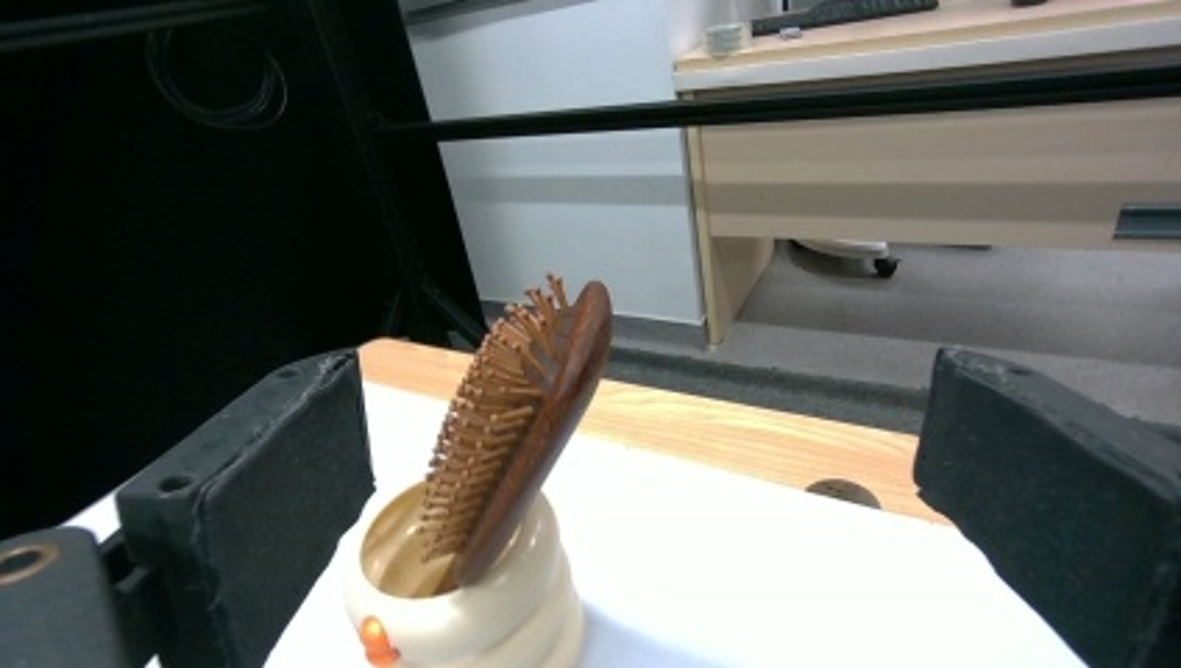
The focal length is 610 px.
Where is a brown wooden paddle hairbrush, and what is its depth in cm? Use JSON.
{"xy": [536, 371], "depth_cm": 19.7}
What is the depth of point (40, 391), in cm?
111.2
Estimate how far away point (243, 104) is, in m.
1.325
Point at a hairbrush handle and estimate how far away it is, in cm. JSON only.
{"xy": [580, 366], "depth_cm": 18.9}
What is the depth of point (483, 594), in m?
0.250
